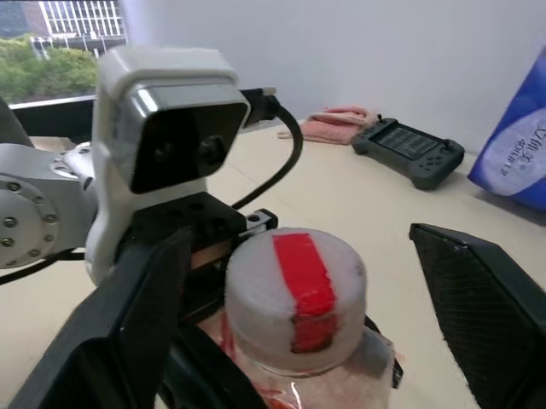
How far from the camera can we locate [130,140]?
0.10 meters

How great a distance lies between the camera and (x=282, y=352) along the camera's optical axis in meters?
0.08

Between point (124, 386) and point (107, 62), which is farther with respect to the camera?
point (107, 62)

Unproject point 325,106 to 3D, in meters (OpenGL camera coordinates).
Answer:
(0.148, 0.260, -0.885)

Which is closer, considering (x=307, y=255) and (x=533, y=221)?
(x=307, y=255)

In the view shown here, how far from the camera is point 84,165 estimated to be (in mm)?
176

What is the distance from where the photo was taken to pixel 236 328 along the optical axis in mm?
88

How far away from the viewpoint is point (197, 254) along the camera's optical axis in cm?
13.5

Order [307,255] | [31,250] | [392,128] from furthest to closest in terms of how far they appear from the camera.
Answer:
[392,128], [31,250], [307,255]

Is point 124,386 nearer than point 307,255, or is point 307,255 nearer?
point 124,386

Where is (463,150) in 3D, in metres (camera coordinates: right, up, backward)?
(0.297, 0.084, -0.510)

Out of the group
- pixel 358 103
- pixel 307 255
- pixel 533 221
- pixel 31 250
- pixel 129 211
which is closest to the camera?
pixel 307 255

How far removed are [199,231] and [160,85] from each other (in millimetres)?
61

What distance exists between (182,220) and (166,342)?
7.1cm

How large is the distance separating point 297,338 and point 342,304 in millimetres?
14

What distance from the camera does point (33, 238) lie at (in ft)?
0.57

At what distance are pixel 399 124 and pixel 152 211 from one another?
0.59 meters

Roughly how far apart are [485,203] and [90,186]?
0.51 m

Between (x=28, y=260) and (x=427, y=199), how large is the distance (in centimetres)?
48.2

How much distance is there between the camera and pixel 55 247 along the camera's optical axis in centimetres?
18.4

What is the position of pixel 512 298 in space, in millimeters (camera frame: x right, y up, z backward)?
(45, -17, -62)

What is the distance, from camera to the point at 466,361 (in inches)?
2.92

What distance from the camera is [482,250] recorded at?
0.07 m
